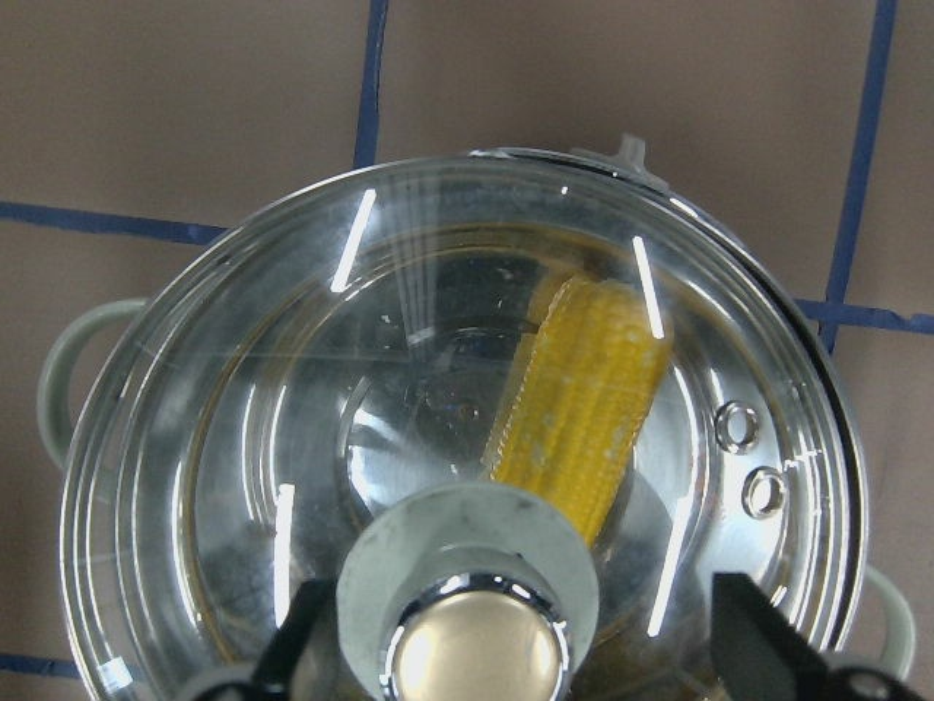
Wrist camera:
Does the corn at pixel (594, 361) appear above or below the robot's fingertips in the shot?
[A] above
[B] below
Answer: [A]
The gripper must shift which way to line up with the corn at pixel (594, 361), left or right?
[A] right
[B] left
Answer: [A]
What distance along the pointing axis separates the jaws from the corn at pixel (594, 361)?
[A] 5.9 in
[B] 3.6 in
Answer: [B]
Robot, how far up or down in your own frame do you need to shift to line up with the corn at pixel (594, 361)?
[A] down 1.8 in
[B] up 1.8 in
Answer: [B]
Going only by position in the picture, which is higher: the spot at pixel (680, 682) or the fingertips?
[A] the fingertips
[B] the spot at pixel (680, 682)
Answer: [A]
